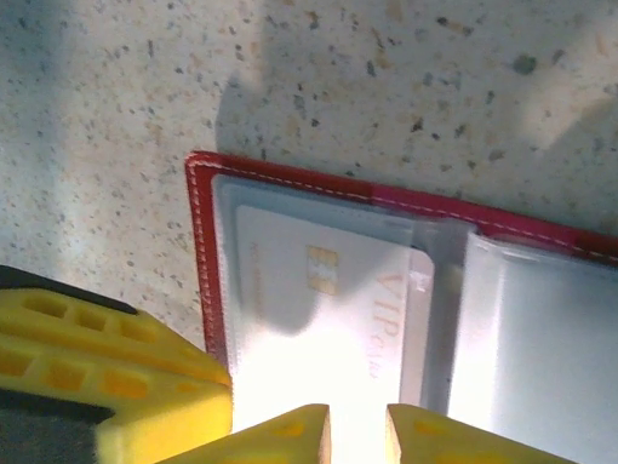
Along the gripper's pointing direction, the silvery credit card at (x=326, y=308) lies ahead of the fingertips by 3.0cm.
